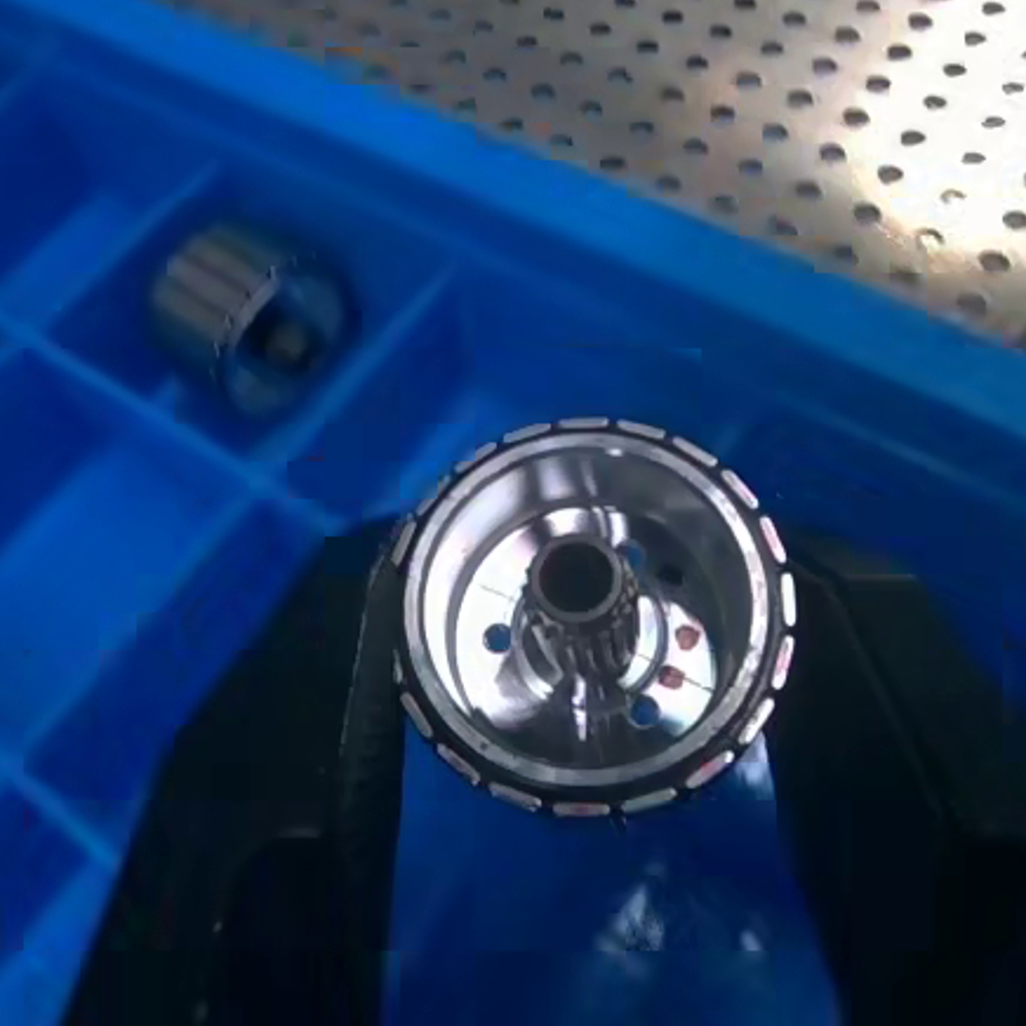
Prompt: How wide should I open the fingers to get around the metal roller seen at column 252, row 314?
A. 2.1 centimeters B. 3.5 centimeters C. 6.1 centimeters
Response: B

